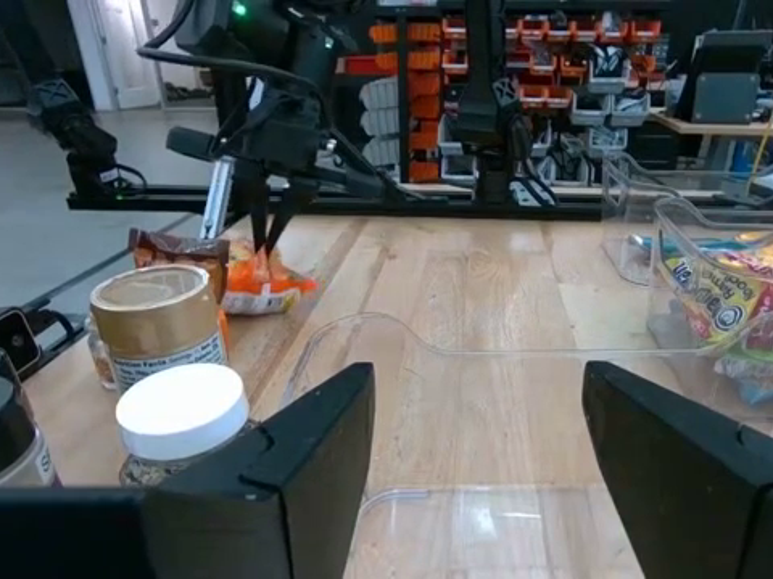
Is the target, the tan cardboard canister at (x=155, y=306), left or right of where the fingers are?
Left
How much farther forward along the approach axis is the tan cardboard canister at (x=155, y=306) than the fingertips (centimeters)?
14 cm
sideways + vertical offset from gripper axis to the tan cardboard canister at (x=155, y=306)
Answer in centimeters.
14 cm left, 4 cm down
